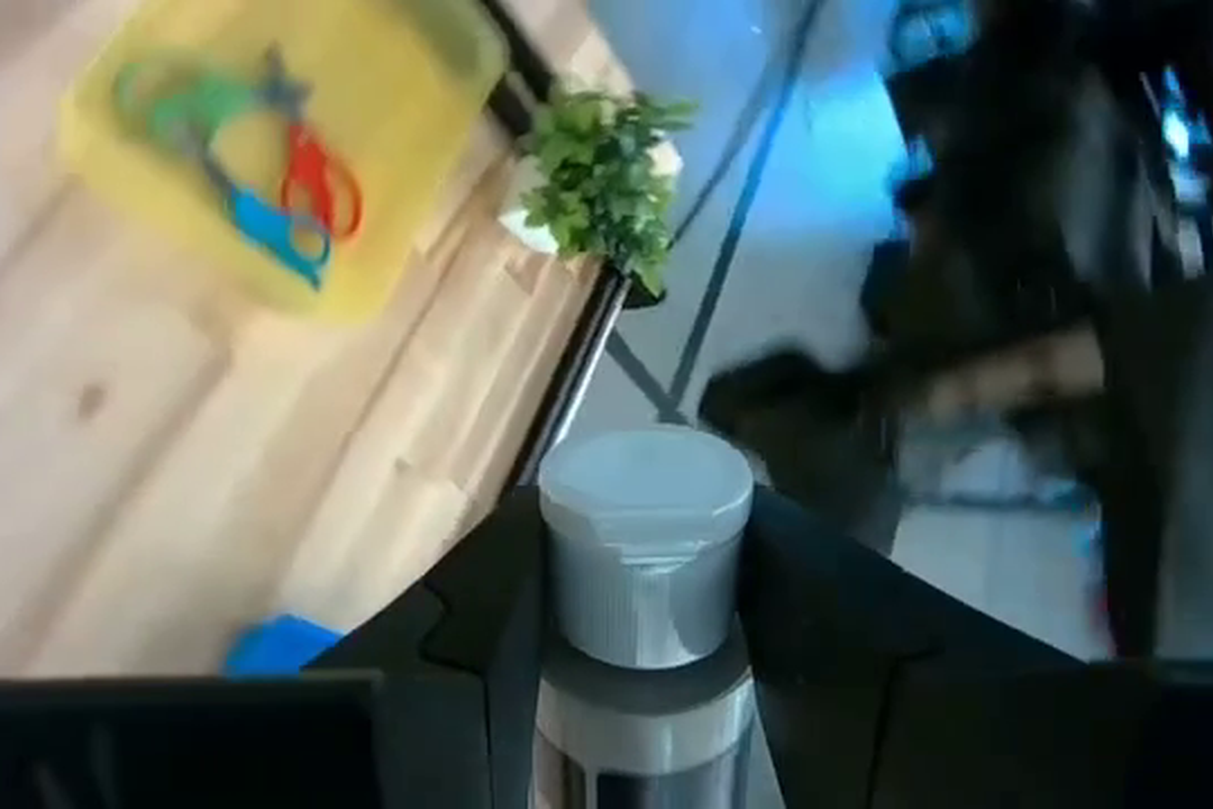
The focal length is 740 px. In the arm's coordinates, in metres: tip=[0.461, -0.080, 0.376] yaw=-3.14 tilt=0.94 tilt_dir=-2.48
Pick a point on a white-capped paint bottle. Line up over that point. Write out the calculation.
White-capped paint bottle: pixel (641, 560)
Spot straight below the gripper: (39, 514)
Offset right in the picture ≈ -0.018 m (measured in the arm's xy plane; from this camera angle, the point appears right of the landing spot)
Offset up in the picture ≈ -0.004 m
Picture right, in the arm's axes = (cos(yaw), sin(yaw)) = (cos(-3.14), sin(-3.14)) = (-1.000, -0.002)
Picture up, in the arm's axes = (-sin(yaw), cos(yaw)) = (0.002, -1.000)
Move = offset right × picture right + offset up × picture up = -0.018 × (-1.000, -0.002) + (-0.004) × (0.002, -1.000) = (0.018, 0.004) m
Target = tip + move = (0.461, -0.080) + (0.018, 0.004) = (0.479, -0.076) m
Distance to move = √(0.018² + 0.004²) = 0.018 m
Lined up already (within 0.02 m)? 0.018 < 0.02, so yes
